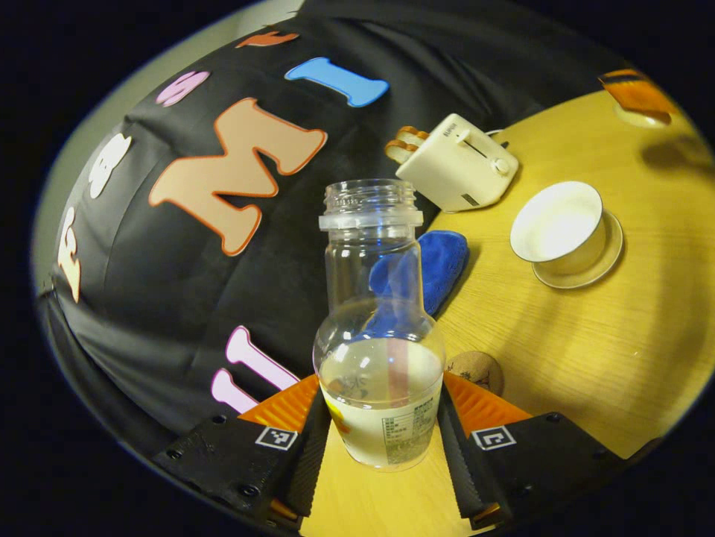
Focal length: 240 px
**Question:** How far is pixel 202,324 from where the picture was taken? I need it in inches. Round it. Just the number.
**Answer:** 22

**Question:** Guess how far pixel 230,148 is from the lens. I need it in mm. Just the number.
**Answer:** 468

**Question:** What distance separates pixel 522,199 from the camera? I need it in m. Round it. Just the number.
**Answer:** 0.32

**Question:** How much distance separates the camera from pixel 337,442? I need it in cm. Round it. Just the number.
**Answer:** 34

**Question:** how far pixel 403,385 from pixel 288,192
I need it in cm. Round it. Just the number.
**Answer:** 56

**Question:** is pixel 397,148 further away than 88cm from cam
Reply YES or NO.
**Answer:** NO

